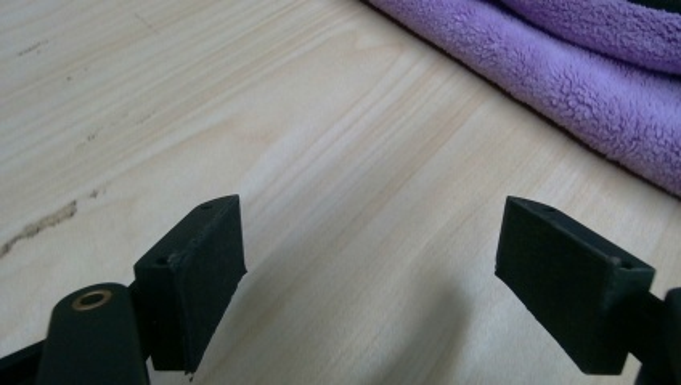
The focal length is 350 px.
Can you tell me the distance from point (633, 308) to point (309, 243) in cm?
8.7

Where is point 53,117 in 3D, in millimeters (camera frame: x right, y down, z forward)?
(-113, -29, 136)

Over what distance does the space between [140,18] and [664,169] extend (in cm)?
23.5

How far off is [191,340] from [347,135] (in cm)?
9.7

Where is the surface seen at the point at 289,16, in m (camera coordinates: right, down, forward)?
(-0.025, -0.088, 0.172)

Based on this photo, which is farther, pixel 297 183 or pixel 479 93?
pixel 479 93

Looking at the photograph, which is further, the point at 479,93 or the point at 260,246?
the point at 479,93

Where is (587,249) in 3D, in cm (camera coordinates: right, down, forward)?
(4.8, 1.1, 6.8)

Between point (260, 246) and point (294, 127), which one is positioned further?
point (294, 127)

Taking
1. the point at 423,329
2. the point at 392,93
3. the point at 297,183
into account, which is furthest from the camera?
the point at 392,93

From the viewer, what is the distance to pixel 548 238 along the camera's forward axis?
0.078 meters

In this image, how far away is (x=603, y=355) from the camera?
0.218ft

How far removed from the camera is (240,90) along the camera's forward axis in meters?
0.149

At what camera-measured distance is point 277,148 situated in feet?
0.450

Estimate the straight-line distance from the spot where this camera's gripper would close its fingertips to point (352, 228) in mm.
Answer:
13

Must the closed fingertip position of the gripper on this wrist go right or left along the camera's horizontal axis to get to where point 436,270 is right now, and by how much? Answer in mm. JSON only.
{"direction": "right", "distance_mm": 23}

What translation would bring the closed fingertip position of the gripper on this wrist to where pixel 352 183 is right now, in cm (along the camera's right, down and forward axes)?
(-0.5, -1.1, 1.9)

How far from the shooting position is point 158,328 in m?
0.064

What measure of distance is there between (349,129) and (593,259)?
3.85 inches

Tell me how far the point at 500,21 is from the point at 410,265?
12.7 cm

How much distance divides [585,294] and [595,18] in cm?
14.4

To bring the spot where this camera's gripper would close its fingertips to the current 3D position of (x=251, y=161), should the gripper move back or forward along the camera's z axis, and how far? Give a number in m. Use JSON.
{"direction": "forward", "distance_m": 0.020}

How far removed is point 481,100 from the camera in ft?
0.515

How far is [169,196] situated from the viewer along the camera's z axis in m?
0.125

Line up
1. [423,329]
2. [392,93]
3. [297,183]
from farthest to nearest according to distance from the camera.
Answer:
[392,93] → [297,183] → [423,329]

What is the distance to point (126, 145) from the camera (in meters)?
0.133

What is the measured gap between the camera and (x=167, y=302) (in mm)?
63
